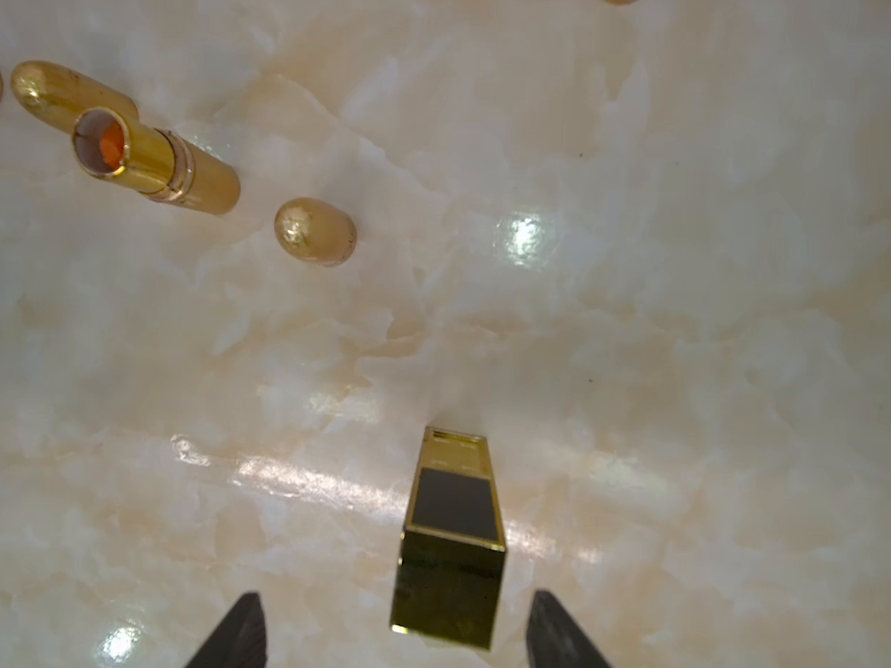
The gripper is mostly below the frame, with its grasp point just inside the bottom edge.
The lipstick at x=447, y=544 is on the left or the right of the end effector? Right!
